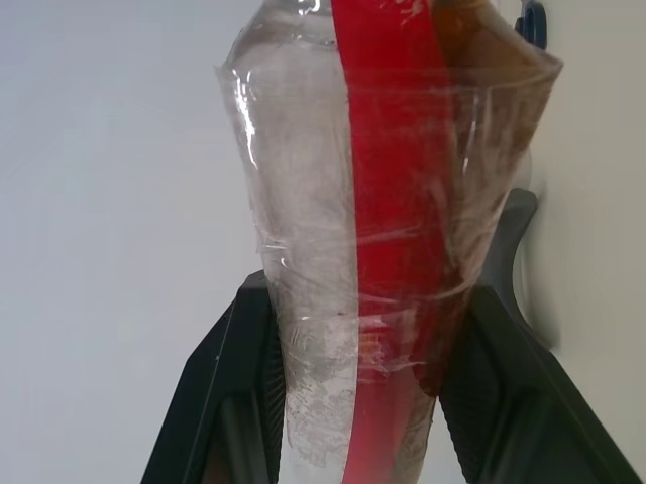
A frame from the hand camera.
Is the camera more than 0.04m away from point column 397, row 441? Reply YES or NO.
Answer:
YES
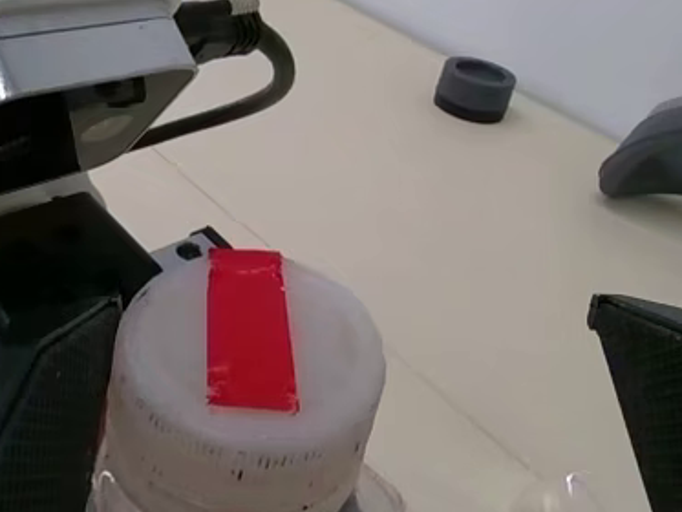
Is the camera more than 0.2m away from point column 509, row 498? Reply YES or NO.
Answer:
YES
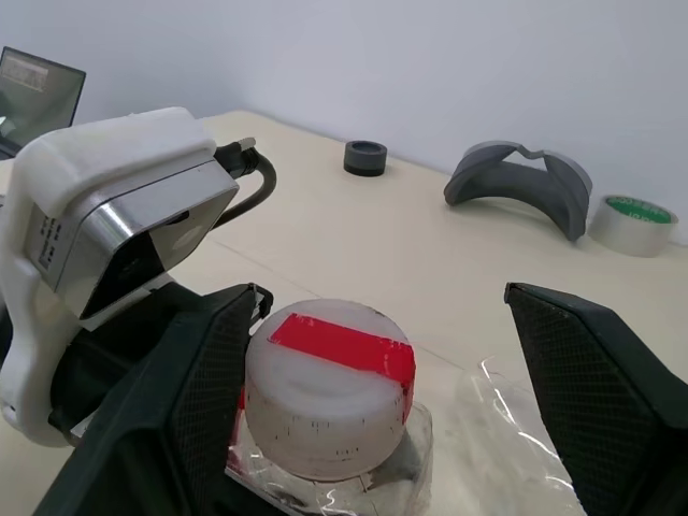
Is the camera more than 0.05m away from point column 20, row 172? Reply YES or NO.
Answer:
YES
